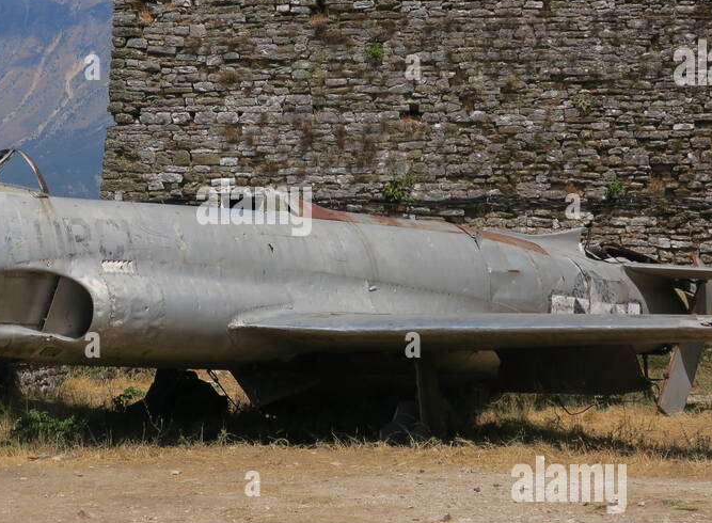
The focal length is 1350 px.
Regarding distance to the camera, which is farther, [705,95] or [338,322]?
[705,95]

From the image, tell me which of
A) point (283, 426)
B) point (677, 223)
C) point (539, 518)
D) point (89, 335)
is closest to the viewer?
point (539, 518)

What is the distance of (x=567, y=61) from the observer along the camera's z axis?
2128cm

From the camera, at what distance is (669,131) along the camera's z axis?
834 inches

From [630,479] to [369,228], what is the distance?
466cm

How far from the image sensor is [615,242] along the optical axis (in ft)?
69.4

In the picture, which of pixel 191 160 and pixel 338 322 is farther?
pixel 191 160

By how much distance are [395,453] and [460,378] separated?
1930 mm

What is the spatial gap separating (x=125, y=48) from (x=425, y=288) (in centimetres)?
883

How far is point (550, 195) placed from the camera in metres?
21.2

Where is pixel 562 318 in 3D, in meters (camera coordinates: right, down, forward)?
(2.01, 0.56, 13.40)

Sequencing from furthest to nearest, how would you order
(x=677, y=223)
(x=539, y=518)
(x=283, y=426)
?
(x=677, y=223), (x=283, y=426), (x=539, y=518)

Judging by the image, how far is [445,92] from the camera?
842 inches

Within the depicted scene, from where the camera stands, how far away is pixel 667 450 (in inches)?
518

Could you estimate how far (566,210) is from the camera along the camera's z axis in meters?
21.1

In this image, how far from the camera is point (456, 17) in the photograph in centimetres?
2142

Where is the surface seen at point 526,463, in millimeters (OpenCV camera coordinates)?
(1542, 1835, 12361)

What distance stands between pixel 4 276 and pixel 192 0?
34.5 ft

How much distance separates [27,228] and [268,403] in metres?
3.46

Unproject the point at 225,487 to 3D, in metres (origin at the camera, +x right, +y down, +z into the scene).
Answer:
(-1.08, 1.87, 11.13)

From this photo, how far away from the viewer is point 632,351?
14699 mm

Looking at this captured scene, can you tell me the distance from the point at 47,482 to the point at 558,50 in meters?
12.7

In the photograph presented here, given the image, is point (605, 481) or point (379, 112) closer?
point (605, 481)
